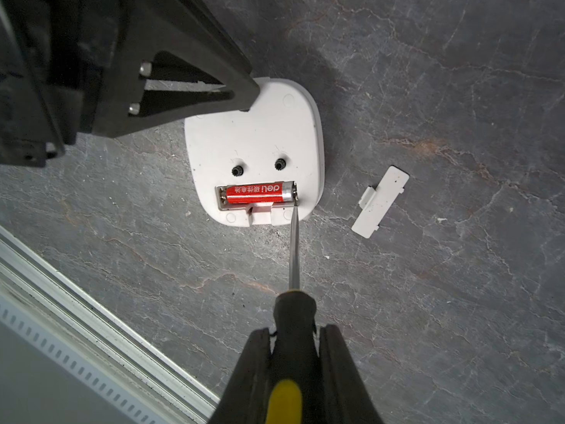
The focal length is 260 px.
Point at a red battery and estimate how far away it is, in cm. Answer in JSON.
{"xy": [269, 192], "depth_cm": 18.2}
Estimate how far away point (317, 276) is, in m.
0.240
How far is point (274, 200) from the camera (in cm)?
18.3
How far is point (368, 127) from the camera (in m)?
0.195
